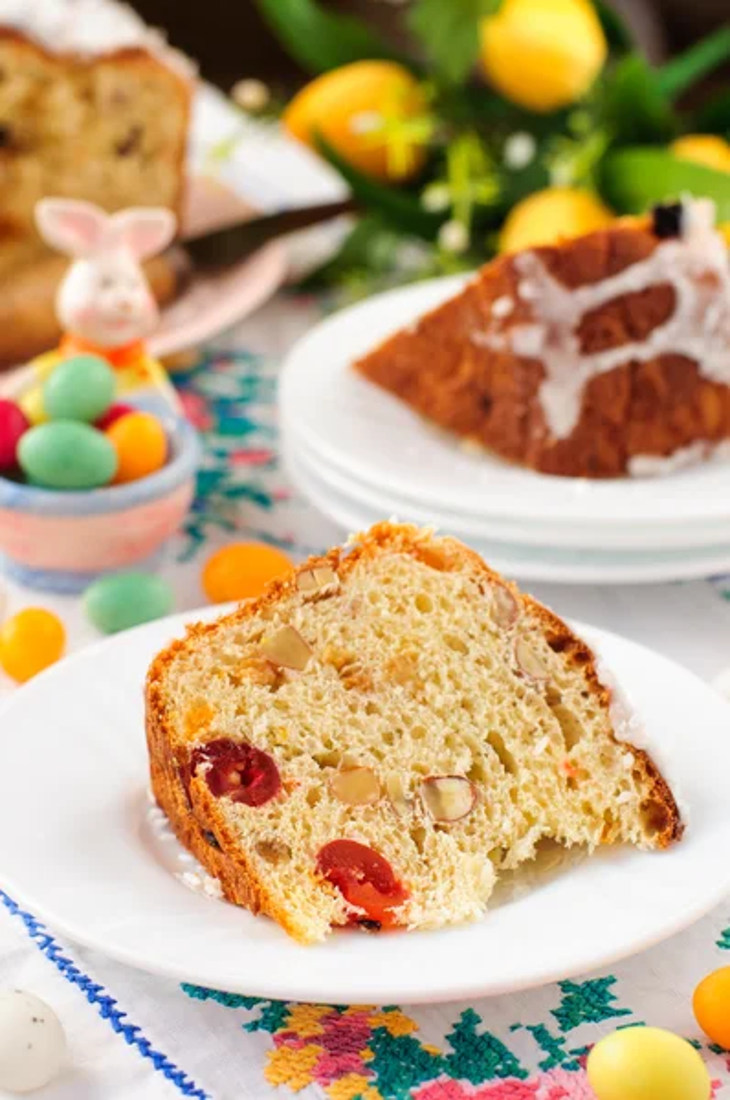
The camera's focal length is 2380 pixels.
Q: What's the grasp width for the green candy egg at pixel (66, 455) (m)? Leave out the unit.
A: 0.018
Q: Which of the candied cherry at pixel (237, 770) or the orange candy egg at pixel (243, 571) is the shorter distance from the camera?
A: candied cherry
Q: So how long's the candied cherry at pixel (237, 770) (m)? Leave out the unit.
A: 0.019
